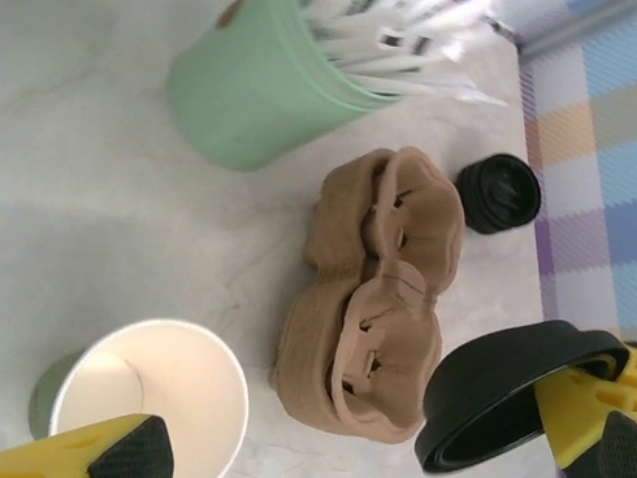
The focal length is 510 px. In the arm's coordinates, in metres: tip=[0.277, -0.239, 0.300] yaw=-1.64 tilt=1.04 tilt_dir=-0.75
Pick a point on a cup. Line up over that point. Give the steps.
Cup: at (164, 368)
Going straight down, the gripper lands at: (9, 413)
Gap right in the picture ≈ 0.066 m
Gap up in the picture ≈ 0.025 m
Picture right, in the arm's axes = (cos(yaw), sin(yaw)) = (cos(-1.64), sin(-1.64)) = (-0.069, -0.998)
Picture up, in the arm's axes = (-sin(yaw), cos(yaw)) = (0.998, -0.069)
Move = gap right × picture right + gap up × picture up = 0.066 × (-0.069, -0.998) + 0.025 × (0.998, -0.069) = (0.020, -0.068) m
New position = tip + move = (0.277, -0.239) + (0.020, -0.068) = (0.297, -0.307) m
Length of the move = √(0.020² + (-0.068)²) = 0.071 m
Lined up to begin with (within 0.02 m)? 0.071 ≥ 0.02, so no
